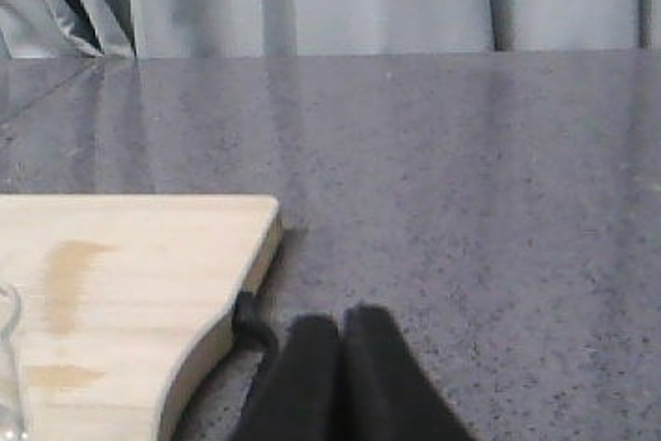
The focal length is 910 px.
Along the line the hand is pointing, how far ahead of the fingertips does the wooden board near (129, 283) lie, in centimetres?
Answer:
About 20.0cm.
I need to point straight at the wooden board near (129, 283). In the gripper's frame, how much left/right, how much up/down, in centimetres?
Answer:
Go 8.0cm left and 10.2cm down.
